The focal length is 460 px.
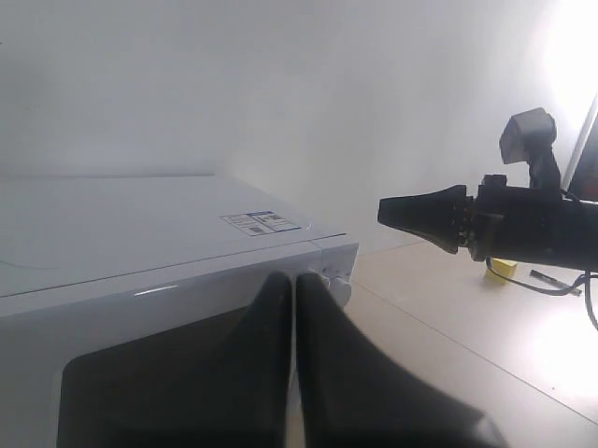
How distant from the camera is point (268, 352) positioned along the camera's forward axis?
7.5 centimetres

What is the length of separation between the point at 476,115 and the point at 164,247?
113.6 cm

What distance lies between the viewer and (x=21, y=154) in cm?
60.6

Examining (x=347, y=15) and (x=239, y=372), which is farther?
(x=347, y=15)

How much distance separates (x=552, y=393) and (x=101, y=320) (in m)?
0.799

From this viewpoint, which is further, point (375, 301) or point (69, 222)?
point (375, 301)

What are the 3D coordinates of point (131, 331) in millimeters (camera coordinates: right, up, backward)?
(-146, -113, -406)

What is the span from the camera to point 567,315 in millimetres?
1174

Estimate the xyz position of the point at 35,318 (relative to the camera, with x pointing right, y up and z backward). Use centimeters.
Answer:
(-19.6, -8.7, -34.9)

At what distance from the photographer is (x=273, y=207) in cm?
68.2

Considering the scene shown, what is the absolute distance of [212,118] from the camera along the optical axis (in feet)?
2.548

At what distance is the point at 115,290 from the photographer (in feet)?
1.284

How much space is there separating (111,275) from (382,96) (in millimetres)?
791

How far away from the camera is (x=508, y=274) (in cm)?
134.2

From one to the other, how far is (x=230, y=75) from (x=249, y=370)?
2.457ft

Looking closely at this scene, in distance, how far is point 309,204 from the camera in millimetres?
1016

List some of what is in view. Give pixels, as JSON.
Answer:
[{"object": "door window", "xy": [168, 372]}]

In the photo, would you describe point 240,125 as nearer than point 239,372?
No
